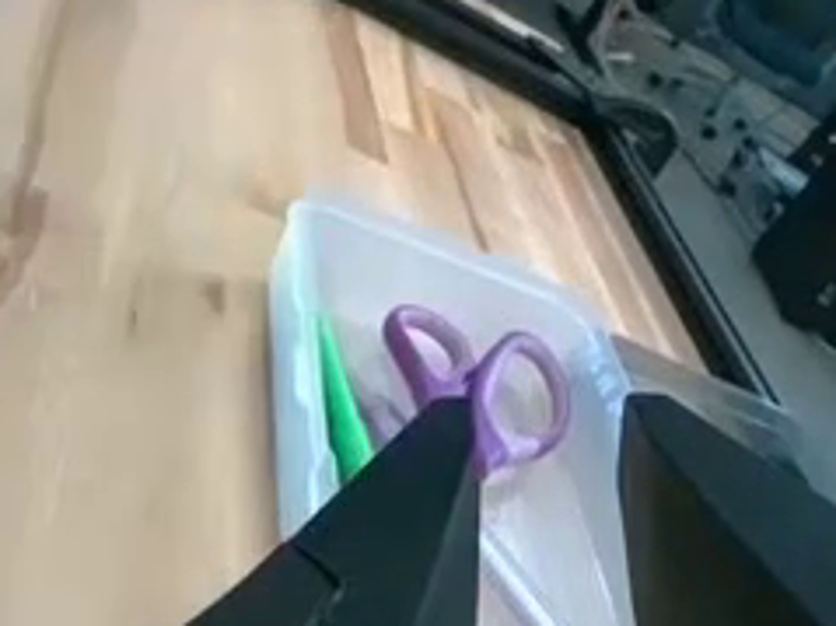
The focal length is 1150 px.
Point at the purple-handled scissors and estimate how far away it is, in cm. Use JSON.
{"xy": [477, 368], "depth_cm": 41.2}
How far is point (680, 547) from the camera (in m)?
0.089
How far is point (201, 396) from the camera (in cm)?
34.1
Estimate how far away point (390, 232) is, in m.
0.414
